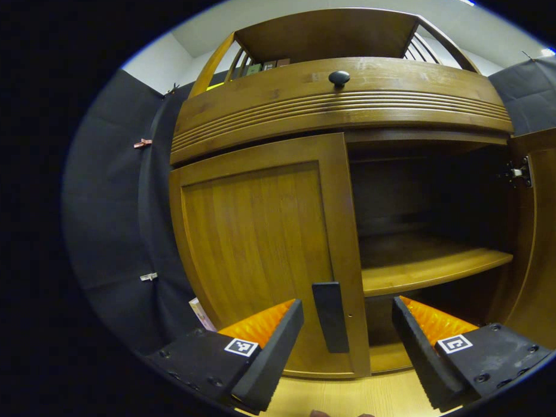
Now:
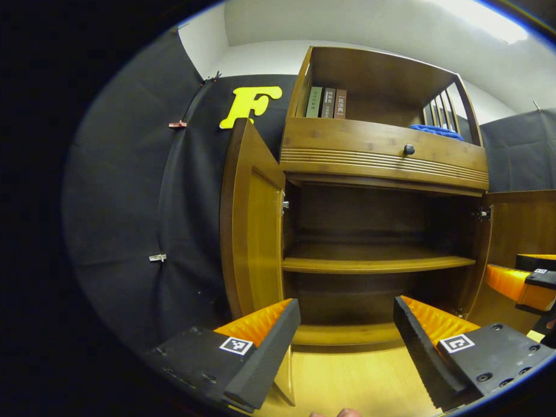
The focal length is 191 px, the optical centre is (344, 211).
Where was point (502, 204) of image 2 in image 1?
[544, 151]
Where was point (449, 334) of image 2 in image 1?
on the gripper
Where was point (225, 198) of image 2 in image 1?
moved
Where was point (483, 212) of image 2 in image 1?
[515, 170]
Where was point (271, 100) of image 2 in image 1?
hidden
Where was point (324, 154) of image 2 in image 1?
[213, 126]
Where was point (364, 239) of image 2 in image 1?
hidden
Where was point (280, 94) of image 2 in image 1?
hidden
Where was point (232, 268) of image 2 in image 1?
moved
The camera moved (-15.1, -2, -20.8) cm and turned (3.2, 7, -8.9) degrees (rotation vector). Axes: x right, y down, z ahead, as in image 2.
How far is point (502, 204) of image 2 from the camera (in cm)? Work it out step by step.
Match in image 1: (544, 151)
Lens distortion: too large to triangulate
Depth ≈ 37.2 cm
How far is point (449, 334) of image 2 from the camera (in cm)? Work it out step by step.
Match in image 1: it moves with the camera, so can't triangulate
Depth ≈ 7.2 cm
